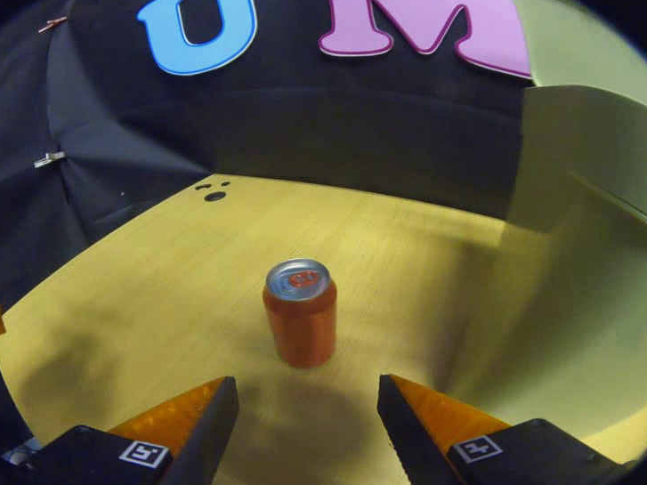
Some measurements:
Width-wise, the pop can at (x=300, y=291) comes in at 5.5 centimetres.
